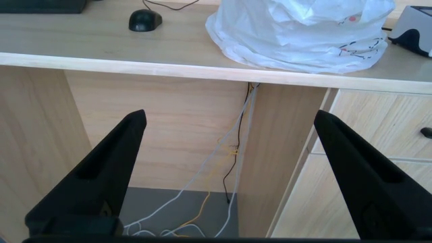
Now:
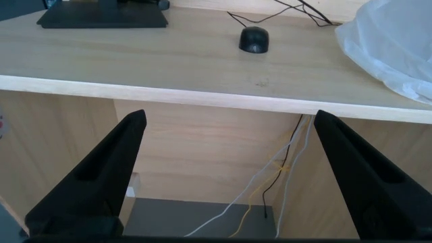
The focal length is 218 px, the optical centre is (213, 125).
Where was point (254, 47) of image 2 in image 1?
[137, 26]
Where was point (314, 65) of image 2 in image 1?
[184, 39]
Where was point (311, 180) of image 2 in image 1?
[251, 162]
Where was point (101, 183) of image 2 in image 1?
on the gripper
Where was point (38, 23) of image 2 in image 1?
out of view
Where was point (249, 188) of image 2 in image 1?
[209, 175]
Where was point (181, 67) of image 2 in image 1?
[57, 39]
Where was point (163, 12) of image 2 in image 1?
[92, 2]
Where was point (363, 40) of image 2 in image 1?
[218, 16]
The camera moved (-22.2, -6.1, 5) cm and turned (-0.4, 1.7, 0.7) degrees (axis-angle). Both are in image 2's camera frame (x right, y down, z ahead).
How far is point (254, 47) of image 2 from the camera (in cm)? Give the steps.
Same point in image 1: (137, 26)
Lens distortion: small
With the camera's turn undone = (137, 26) rotated by (0.4, -1.7, -0.7) degrees = (128, 24)
Shift in x = 128 - 254 = -126 px
Pixels from centre = 128 - 213 = -85 px
Depth = (focal length * move right - pixels from centre * move ahead) / shift = (218 * (-22.2) - (-85) * 5) / (-126) = (-4839.6 - (-425)) / (-126) = -4414.6 / (-126) = 35.0 cm
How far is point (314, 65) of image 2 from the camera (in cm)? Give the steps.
Same point in image 1: (184, 39)
Lens distortion: small
With the camera's turn undone = (184, 39) rotated by (0.4, -1.7, -0.7) degrees = (176, 37)
Shift in x = 176 - 314 = -138 px
Pixels from centre = 176 - 213 = -37 px
Depth = (focal length * move right - pixels from centre * move ahead) / shift = (218 * (-22.2) - (-37) * 5) / (-138) = (-4839.6 - (-185)) / (-138) = -4654.6 / (-138) = 33.7 cm
